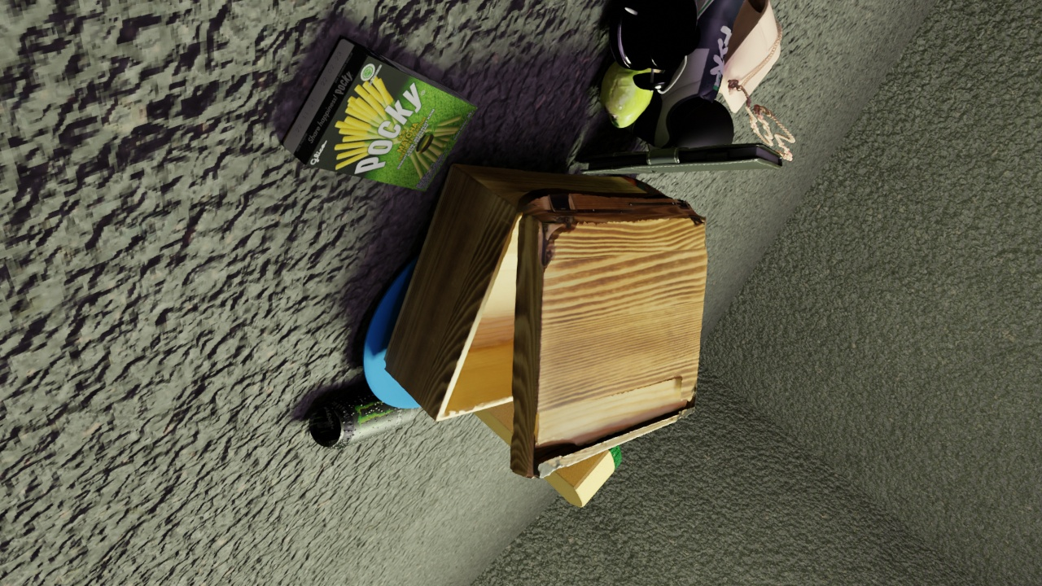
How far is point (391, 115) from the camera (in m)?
0.523
